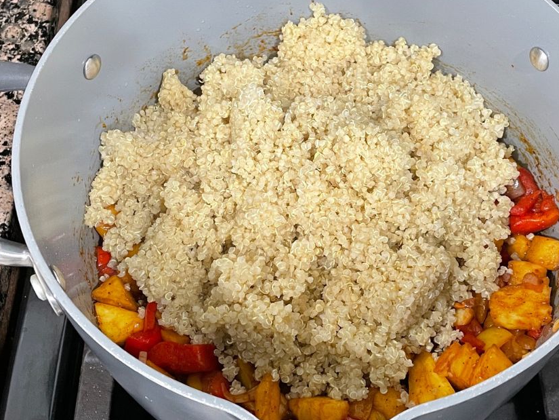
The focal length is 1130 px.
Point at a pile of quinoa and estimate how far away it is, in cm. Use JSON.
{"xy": [313, 206], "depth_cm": 51.8}
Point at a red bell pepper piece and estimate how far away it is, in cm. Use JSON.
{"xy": [183, 357], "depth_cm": 50.4}
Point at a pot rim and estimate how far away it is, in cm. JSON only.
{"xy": [240, 412], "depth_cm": 40.6}
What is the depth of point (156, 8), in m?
0.545
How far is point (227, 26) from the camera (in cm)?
58.4
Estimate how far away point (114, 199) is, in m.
0.546
